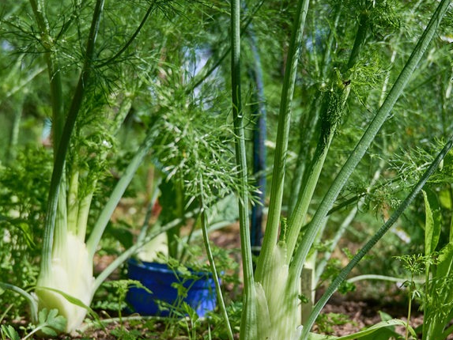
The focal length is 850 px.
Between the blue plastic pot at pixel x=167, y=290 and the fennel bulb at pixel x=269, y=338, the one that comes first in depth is the fennel bulb.
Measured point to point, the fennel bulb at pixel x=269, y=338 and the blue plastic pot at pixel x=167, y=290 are 315 mm apart.
